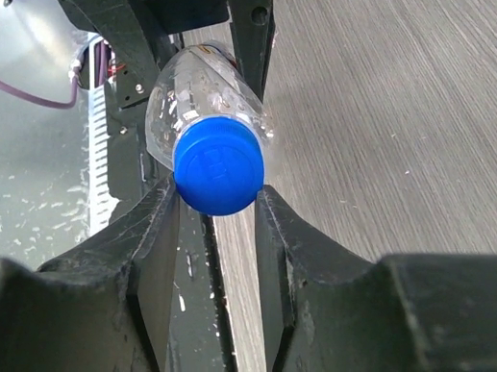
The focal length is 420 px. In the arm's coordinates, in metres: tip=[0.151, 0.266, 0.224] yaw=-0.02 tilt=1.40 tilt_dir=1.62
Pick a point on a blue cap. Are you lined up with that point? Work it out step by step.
Blue cap: at (219, 165)
Where the gripper would land if lowered straight down: (216, 189)
Offset right in the image ≈ 0.008 m
Offset up in the image ≈ 0.000 m
Image right, in the arm's axes = (cos(yaw), sin(yaw)) = (cos(-0.02), sin(-0.02)) = (1.000, -0.020)
Image up, in the arm's axes = (-sin(yaw), cos(yaw)) = (0.020, 1.000)
Move = offset right × image right + offset up × image up = 0.008 × (1.000, -0.020) + 0.000 × (0.020, 1.000) = (0.008, 0.000) m
New position = tip + move = (0.151, 0.266) + (0.008, 0.000) = (0.159, 0.266) m
Distance to move = √(0.008² + 0.000²) = 0.008 m
Lined up (within 0.02 m)? 0.008 < 0.02, so yes
